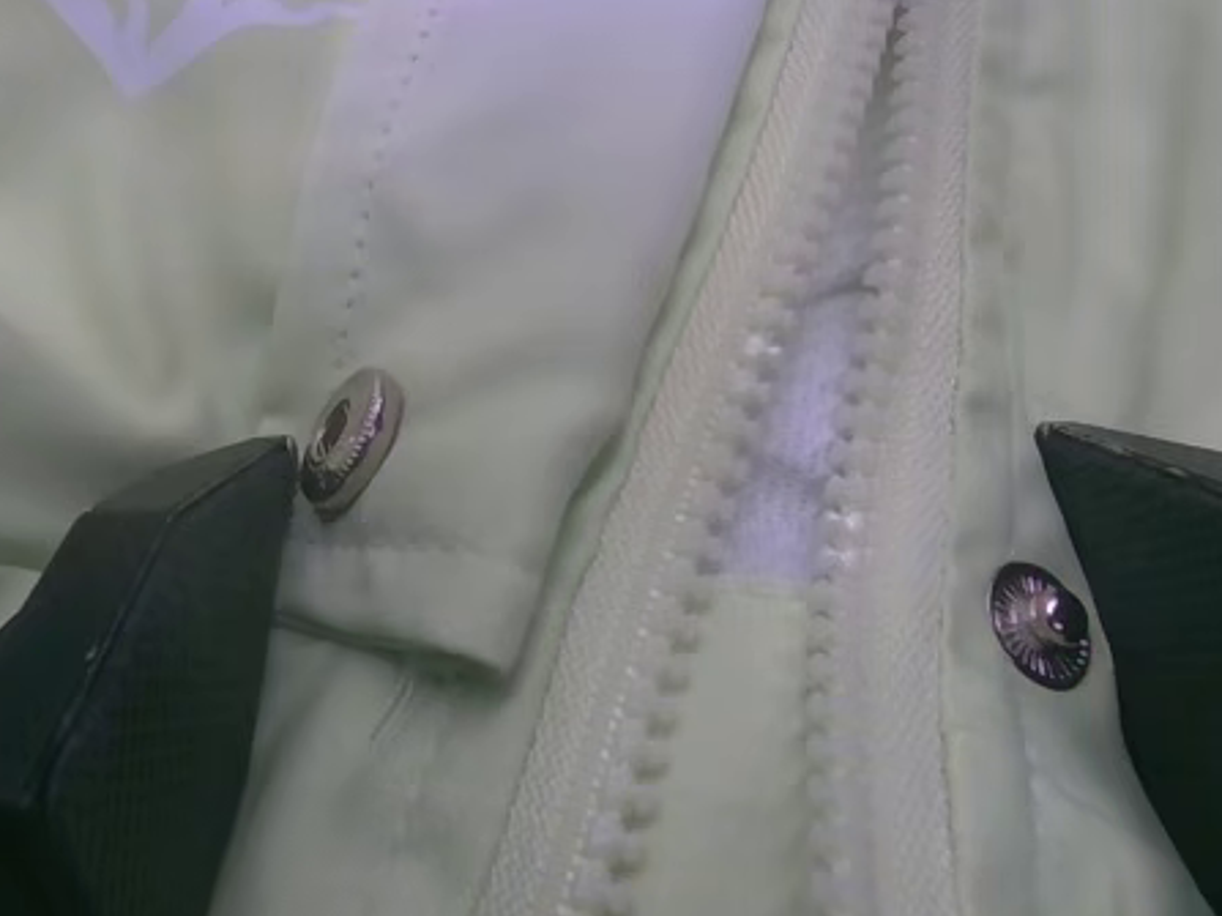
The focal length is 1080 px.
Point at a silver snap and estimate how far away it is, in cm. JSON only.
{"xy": [1040, 616], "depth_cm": 8.9}
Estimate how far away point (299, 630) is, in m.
0.094
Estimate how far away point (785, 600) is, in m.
0.087
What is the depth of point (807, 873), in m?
0.077
